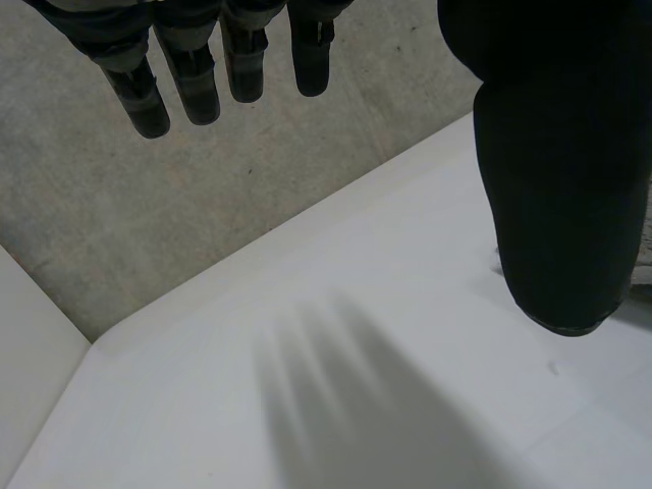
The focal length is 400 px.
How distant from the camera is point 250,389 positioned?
301 mm

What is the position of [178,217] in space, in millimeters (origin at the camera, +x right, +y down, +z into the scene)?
(-234, -48, 629)

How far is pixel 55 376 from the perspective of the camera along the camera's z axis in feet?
1.695

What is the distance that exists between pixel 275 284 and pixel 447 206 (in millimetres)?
205

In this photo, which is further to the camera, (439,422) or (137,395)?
(137,395)

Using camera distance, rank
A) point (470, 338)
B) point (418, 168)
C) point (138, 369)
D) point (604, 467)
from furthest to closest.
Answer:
point (418, 168) > point (138, 369) > point (470, 338) > point (604, 467)

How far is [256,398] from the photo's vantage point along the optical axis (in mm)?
287

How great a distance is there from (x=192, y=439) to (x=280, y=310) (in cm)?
14.2

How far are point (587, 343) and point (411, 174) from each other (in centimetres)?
39.6

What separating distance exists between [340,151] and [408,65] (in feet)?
0.589

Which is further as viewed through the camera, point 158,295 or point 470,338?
point 158,295

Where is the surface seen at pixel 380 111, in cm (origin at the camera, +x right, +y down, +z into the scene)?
(8.9, -22.8, 66.7)

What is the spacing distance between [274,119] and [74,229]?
13.59 inches

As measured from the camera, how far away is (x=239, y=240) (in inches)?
26.12

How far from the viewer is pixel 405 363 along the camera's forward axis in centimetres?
24.2

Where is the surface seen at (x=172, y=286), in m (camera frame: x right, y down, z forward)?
(-0.253, 0.064, 0.655)

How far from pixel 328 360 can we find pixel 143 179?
0.461 meters

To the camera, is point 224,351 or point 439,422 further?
point 224,351

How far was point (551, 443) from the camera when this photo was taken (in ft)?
0.525

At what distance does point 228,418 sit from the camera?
0.283m

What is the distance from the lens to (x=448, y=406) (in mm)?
200

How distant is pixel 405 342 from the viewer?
258 millimetres

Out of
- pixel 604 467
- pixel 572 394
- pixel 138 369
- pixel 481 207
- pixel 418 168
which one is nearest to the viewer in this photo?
pixel 604 467
